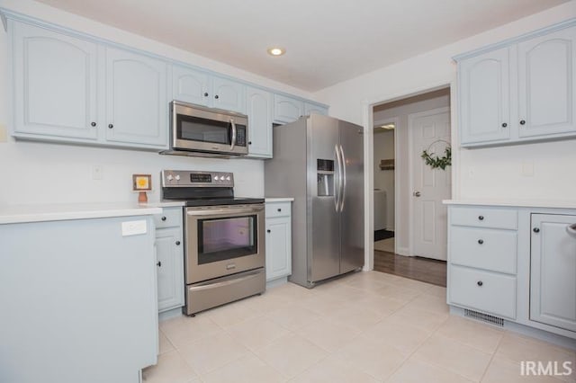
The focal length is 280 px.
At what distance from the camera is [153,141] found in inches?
92.7

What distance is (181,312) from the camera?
7.66 ft

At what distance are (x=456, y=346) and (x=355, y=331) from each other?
2.09 ft

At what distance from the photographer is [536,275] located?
6.15 feet

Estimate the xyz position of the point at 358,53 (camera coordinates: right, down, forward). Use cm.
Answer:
(73, -143, 295)

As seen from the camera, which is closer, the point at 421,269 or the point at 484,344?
the point at 484,344

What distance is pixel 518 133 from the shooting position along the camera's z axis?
2191 mm

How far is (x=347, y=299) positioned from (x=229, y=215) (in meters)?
1.33

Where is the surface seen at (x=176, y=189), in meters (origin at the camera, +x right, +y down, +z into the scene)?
(-1.03, -0.02, 2.62)

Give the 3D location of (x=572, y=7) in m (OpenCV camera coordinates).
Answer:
(2.17, -1.40, 2.16)

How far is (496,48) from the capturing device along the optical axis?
2264 millimetres

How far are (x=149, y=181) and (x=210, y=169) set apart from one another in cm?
62

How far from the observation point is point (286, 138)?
10.1 feet

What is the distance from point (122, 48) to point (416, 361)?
296cm

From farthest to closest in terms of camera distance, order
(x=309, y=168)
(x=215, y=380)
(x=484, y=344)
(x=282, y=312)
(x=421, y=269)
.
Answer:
(x=421, y=269) > (x=309, y=168) > (x=282, y=312) > (x=484, y=344) > (x=215, y=380)

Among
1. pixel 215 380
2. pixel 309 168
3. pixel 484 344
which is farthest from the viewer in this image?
pixel 309 168

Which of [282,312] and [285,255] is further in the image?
[285,255]

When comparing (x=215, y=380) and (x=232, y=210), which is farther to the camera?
(x=232, y=210)

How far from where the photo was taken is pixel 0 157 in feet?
6.36

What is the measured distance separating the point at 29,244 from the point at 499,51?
325 cm

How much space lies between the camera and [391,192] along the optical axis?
6602 millimetres

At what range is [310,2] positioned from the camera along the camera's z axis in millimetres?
2121

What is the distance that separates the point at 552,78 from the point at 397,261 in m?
2.71
